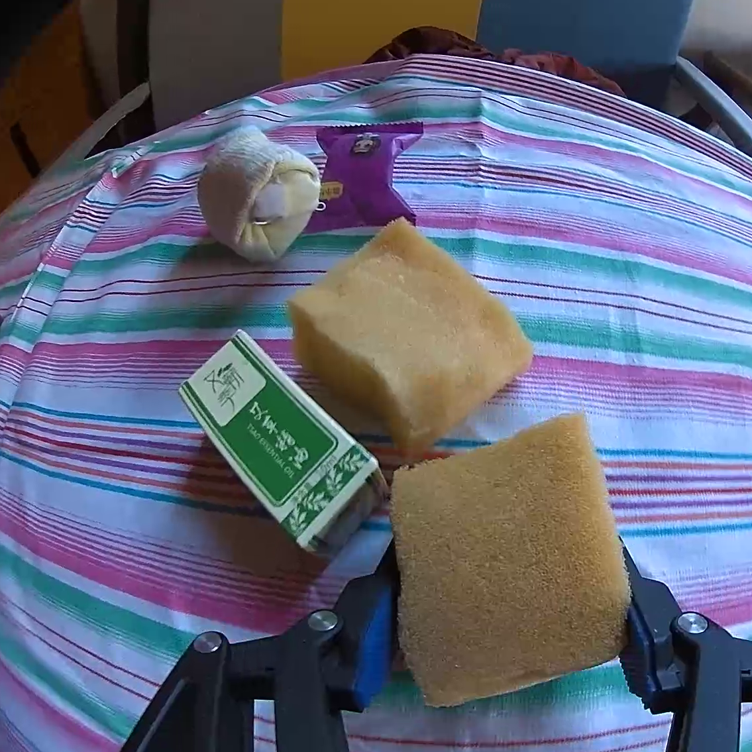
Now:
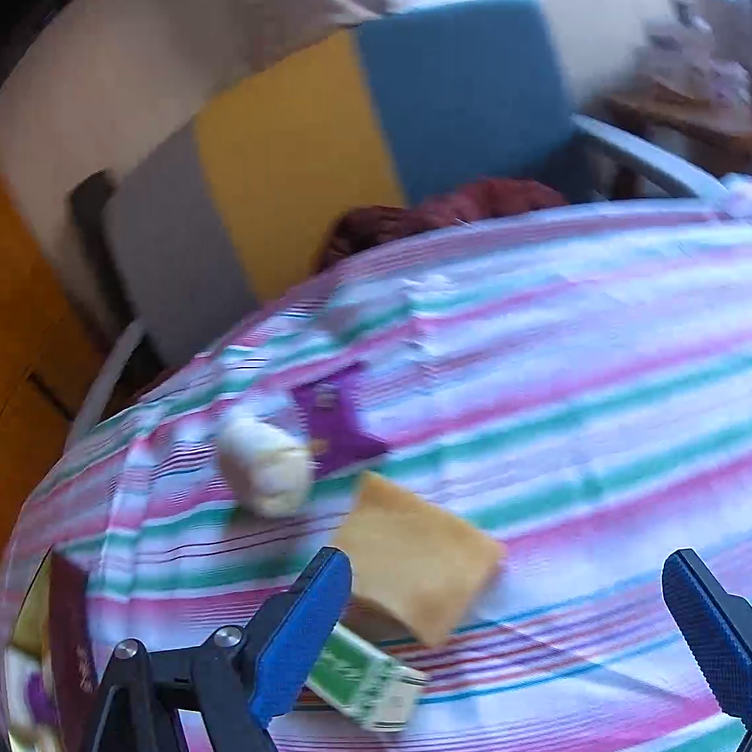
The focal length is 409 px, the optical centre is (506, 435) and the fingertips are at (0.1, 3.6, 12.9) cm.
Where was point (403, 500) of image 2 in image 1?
[433, 256]
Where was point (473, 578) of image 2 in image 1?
[496, 372]
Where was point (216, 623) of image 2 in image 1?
[128, 377]
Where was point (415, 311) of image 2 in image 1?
[480, 116]
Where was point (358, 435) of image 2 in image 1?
[387, 193]
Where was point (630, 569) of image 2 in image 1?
[655, 438]
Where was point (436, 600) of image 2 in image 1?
[443, 385]
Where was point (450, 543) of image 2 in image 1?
[477, 323]
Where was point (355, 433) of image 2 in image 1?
[384, 189]
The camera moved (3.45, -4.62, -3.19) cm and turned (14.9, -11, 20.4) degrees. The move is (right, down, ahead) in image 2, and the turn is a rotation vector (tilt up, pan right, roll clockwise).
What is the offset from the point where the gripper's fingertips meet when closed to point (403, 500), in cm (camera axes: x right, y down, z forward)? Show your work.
In image 1: (433, 256)
Lens distortion: too large to triangulate
Depth by eye ~ 17.6 cm
Right of the camera ~ -4.6 cm
Down from the camera ~ 2.9 cm
Offset = (right, down, depth) - fingertips = (-4.6, 2.9, 17.6) - (0.1, 3.6, 12.9) = (-4.7, -0.7, 4.7) cm
Would the fingertips close on that exact spot? no
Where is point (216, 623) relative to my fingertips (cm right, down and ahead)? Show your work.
In image 1: (128, 377)
Lens distortion: too large to triangulate
Depth by eye ~ 17.9 cm
Right of the camera ~ -17.3 cm
Down from the camera ~ 11.2 cm
Offset = (right, down, depth) - fingertips = (-17.3, 11.2, 17.9) - (0.1, 3.6, 12.9) = (-17.4, 7.6, 5.0) cm
Would the fingertips close on that exact spot? no
